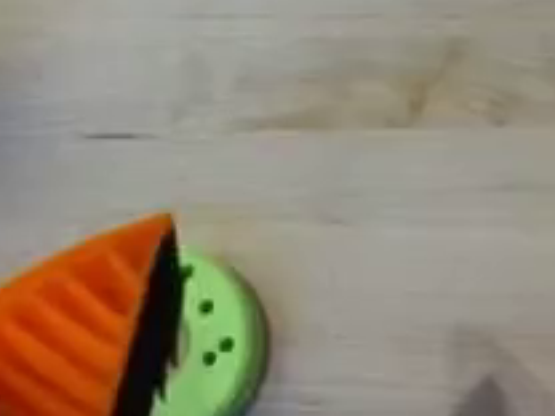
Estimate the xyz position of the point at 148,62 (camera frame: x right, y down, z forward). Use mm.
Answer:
(-62, -72, 491)

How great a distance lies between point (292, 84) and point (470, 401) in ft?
0.561

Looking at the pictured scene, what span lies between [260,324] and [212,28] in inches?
6.20

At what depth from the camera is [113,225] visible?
1.517 feet

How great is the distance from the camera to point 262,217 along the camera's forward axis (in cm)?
43.8

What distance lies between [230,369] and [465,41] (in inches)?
7.05

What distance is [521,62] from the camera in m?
0.423

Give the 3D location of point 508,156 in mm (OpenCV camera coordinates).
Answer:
(99, -22, 409)

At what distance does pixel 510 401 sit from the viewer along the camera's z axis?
1.222 feet

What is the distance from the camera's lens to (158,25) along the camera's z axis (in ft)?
1.630

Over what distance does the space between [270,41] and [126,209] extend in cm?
10.4

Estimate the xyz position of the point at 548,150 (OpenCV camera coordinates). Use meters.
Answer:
(0.115, -0.024, 0.404)

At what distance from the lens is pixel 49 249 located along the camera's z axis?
468mm

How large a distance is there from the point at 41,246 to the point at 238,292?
4.48 inches

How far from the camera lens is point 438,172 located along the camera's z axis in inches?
16.42

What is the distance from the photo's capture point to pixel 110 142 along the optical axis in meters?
0.480

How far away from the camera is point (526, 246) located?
1.287 feet
